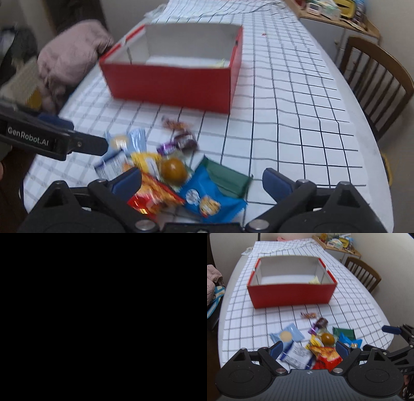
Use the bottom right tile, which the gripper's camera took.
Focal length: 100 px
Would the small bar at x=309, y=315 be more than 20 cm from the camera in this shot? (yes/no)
Yes

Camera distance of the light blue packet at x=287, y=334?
Approximately 26.8 cm.

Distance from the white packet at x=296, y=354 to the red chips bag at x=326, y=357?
That's roughly 8.0 cm.

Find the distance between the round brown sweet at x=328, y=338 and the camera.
I'd say 27.3 cm.

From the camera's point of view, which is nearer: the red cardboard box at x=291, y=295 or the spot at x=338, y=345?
the spot at x=338, y=345

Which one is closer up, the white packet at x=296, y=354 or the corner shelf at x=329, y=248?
The white packet is closer to the camera.

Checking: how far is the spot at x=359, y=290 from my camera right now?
It's 49.6 cm away.

